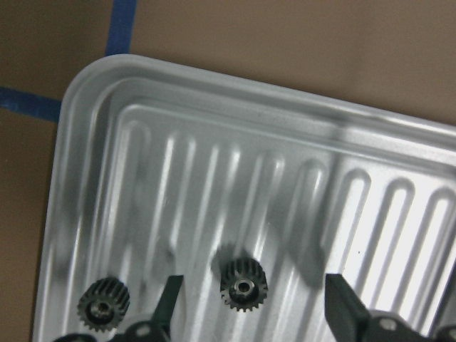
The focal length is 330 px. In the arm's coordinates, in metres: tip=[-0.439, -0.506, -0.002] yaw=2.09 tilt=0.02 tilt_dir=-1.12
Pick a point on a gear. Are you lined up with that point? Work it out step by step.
Gear: pixel (243, 283)
Where the gripper would land: (253, 290)
Offset right in the image: about -0.005 m
Offset up in the image: about 0.007 m
Image right, in the arm's axes = (cos(yaw), sin(yaw)) = (cos(2.09), sin(2.09)) = (-0.496, 0.868)
Image up, in the arm's axes = (-sin(yaw), cos(yaw)) = (-0.868, -0.496)
Move = offset right * image right + offset up * image up = -0.005 * (-0.496, 0.868) + 0.007 * (-0.868, -0.496) = (-0.004, -0.008) m
Target = tip + move = (-0.439, -0.506) + (-0.004, -0.008) = (-0.443, -0.514) m
Length of the move = sqrt((-0.004)^2 + (-0.008)^2) = 0.009 m
Lined up (within 0.02 m)? 0.009 < 0.02, so yes
